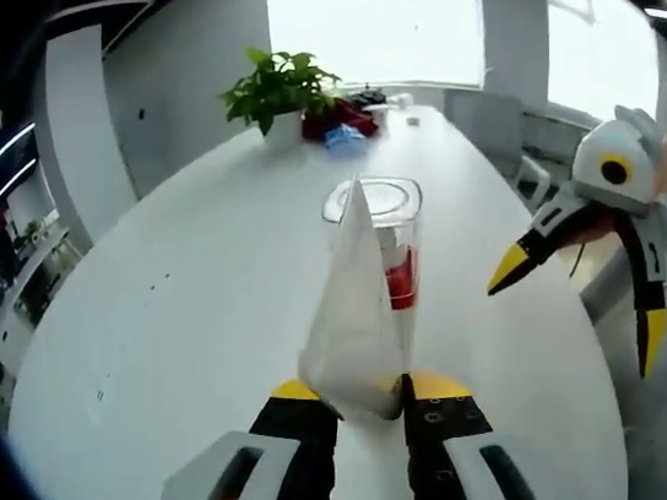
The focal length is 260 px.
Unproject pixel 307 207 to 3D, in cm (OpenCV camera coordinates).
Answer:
(-4.7, -7.5, 45.7)

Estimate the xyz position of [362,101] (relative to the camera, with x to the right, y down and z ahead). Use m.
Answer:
(0.125, -0.751, 1.149)

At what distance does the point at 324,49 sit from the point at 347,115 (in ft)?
4.940

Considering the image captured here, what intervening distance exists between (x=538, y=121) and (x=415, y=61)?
117.0 cm

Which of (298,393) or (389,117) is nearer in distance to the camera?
(298,393)

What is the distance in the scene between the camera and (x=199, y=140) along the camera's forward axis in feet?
7.310

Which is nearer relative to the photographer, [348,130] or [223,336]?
[223,336]

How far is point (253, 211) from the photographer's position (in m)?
0.483

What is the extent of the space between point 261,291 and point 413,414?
265mm

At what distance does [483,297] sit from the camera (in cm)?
24.6

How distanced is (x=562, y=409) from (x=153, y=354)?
440 millimetres

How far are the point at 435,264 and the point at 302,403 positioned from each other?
25.8 cm

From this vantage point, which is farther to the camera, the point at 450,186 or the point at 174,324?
the point at 450,186

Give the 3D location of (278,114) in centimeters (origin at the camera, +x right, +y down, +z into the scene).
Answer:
(-17.4, -40.9, 70.0)

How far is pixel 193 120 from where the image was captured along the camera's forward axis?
82.43 inches

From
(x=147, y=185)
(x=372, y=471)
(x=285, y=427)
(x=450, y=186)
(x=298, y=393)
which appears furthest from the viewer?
(x=147, y=185)

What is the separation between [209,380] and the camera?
0.712 ft

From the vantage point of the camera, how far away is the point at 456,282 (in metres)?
0.269

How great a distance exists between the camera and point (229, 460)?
0.153 feet

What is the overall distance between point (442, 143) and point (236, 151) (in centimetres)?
78.9

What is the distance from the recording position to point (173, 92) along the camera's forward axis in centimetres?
188.8

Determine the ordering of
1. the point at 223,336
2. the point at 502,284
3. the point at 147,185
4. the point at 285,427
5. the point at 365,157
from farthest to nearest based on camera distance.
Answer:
the point at 147,185, the point at 365,157, the point at 223,336, the point at 502,284, the point at 285,427

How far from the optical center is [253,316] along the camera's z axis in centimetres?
27.7
